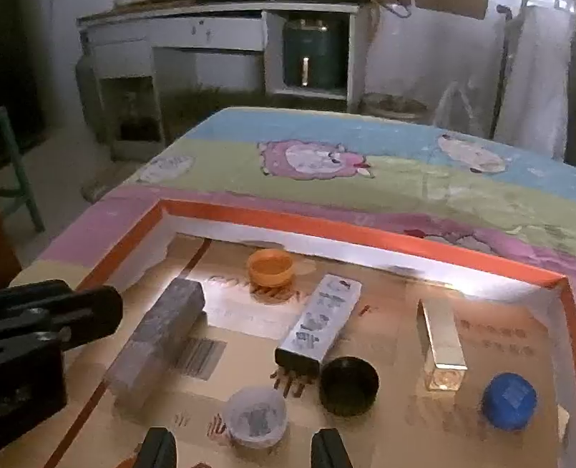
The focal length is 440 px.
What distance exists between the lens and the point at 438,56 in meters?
1.817

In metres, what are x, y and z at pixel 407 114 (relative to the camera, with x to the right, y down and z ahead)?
(0.494, -0.507, 1.752)

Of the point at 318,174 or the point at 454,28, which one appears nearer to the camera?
the point at 318,174

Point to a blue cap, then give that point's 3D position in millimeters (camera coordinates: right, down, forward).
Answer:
[509,401], at (115, 78, 192)

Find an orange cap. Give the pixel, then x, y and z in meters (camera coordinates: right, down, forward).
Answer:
(271, 269), at (-0.011, 0.023, 0.289)

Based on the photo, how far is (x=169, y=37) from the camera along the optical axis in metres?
1.651

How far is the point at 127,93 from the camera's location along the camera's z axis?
1937 millimetres

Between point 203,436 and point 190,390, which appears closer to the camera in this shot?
point 203,436

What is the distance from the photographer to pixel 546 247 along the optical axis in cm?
34.6

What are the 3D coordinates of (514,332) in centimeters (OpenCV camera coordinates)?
(14.5, 5.5, 25.1)

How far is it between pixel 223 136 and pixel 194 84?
64.46 inches

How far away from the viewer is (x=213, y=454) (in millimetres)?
186

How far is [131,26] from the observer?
1.660 meters

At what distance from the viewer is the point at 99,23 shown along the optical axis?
5.540 feet

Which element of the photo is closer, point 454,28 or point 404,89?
point 454,28

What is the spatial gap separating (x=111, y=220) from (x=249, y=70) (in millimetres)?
1697

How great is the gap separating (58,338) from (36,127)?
2931 mm

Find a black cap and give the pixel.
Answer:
(350, 385)

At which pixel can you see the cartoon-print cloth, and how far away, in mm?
(398, 172), 443 mm

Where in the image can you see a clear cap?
(255, 416)

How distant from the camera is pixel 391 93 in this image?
196.7 centimetres

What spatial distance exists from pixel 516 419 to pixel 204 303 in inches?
7.46
